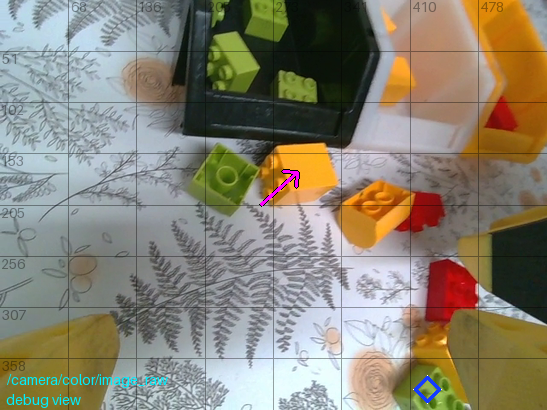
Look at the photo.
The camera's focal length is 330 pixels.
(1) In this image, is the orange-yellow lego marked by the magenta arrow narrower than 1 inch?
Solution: No.
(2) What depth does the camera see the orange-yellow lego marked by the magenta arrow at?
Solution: 8.4 inches.
